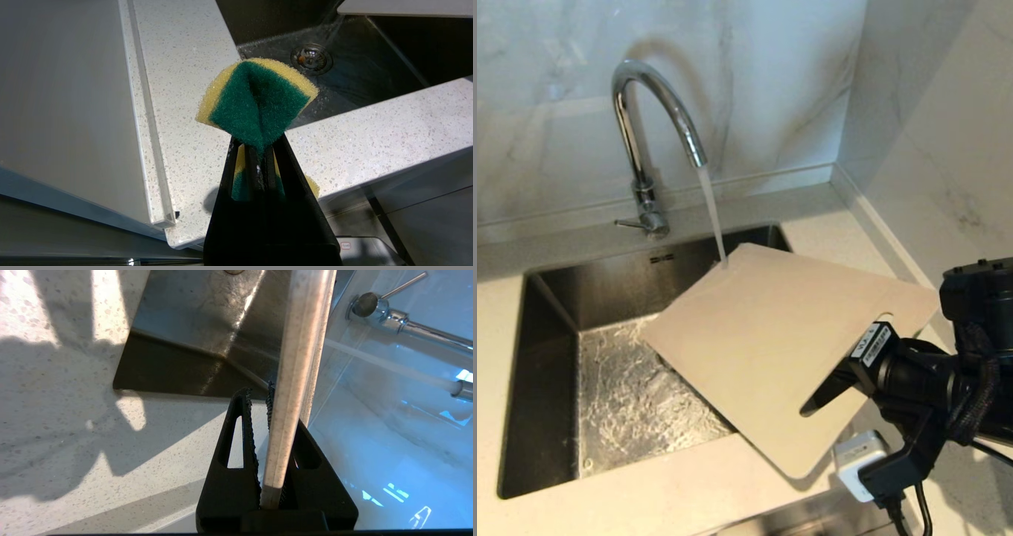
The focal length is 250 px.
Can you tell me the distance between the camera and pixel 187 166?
32.7cm

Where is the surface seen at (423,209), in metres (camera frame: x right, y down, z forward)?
(0.606, 0.247, 0.802)

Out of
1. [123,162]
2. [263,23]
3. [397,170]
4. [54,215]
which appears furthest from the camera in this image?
[263,23]

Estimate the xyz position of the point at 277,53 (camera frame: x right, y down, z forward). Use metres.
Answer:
(0.117, -0.229, 0.721)

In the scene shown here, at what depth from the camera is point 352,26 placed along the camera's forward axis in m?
0.77

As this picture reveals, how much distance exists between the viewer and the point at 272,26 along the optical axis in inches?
27.83

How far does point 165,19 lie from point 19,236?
1.418 feet

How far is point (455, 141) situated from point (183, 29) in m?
0.46

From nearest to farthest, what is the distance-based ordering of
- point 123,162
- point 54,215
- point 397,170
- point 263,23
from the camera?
point 54,215, point 123,162, point 397,170, point 263,23

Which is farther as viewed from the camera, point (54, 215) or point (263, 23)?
point (263, 23)

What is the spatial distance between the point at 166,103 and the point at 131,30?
138mm

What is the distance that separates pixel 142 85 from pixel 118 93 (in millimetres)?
63

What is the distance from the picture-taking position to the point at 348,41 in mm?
738

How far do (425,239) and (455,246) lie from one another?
98 millimetres

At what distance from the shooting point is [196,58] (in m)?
0.42

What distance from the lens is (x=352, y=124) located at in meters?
0.35

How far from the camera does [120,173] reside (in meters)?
0.22

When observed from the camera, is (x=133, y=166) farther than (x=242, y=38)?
No

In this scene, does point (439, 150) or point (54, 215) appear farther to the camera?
point (439, 150)

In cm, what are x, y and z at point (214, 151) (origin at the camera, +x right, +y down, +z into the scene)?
(-3.0, 2.4, 33.6)

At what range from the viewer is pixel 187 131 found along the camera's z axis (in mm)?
351

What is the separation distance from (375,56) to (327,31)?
0.514 feet

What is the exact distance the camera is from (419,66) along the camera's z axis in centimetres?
66.0
